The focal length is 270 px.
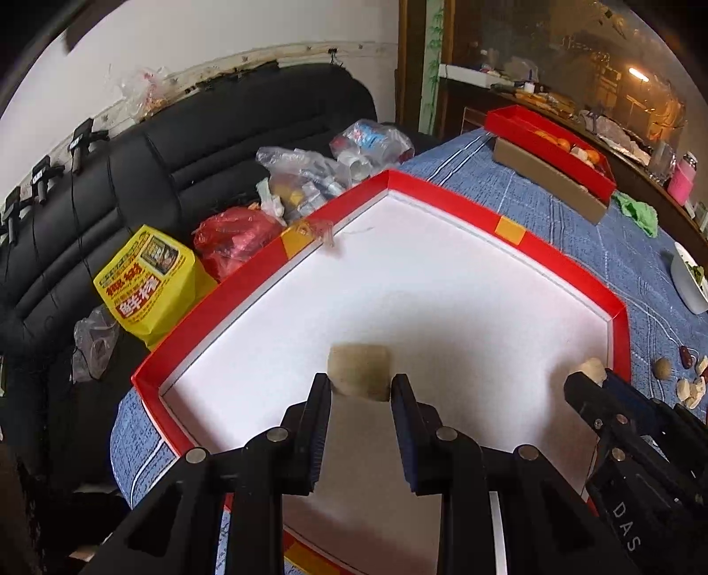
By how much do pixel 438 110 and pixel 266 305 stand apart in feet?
4.04

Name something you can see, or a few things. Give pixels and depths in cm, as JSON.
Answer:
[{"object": "large red-rimmed tray", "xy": [248, 288], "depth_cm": 15.9}]

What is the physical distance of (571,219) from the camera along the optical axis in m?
0.27

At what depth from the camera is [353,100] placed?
2.857ft

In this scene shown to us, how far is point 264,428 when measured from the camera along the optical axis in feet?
0.42

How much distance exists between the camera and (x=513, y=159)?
1.047ft

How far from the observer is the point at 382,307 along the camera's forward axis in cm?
17.2

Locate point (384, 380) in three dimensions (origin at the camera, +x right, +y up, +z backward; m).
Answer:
(0.012, -0.027, -0.108)

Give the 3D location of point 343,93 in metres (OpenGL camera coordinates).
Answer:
(-0.049, 0.887, -0.831)

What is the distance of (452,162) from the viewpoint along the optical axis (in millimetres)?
316

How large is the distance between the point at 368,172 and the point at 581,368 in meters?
0.82

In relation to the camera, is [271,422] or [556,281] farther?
[556,281]

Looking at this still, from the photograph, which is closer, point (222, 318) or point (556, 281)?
point (222, 318)

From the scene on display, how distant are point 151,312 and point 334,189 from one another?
53.1cm

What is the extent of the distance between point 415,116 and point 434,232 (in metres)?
1.31

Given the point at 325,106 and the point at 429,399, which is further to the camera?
the point at 325,106

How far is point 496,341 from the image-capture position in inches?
6.31

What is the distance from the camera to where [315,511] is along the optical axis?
0.343 feet
